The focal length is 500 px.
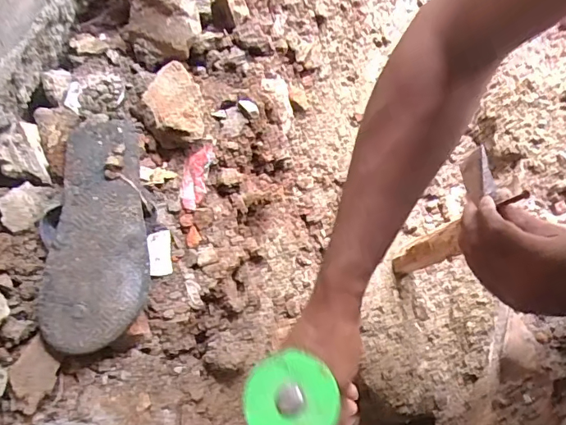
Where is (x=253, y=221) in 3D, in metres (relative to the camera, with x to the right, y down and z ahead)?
(-0.041, 0.012, 0.675)

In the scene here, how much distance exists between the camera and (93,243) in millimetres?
543

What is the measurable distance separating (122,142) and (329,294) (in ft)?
1.06

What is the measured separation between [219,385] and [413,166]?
0.35 metres

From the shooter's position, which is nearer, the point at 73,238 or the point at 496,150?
the point at 73,238

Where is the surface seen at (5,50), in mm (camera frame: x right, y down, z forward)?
(-307, -179, 547)

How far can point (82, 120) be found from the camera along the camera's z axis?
2.074ft

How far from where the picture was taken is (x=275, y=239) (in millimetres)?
696

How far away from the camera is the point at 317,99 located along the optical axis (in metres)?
0.82

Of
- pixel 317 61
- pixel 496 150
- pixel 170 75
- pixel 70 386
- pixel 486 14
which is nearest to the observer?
pixel 486 14

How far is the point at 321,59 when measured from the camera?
826mm

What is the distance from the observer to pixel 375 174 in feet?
1.32

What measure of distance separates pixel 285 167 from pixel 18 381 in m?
0.43

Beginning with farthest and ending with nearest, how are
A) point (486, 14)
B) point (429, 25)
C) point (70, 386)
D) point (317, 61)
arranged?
point (317, 61)
point (70, 386)
point (429, 25)
point (486, 14)

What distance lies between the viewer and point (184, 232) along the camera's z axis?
0.59 m

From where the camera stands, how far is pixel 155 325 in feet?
1.81

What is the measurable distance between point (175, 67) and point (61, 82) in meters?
0.15

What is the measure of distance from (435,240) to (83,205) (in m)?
0.40

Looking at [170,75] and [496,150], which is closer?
[170,75]

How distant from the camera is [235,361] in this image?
0.58 m

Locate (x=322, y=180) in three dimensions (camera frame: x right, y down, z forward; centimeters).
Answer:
(6.1, -4.8, 75.4)

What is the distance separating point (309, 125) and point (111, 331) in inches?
17.48

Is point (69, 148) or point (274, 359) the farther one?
point (69, 148)
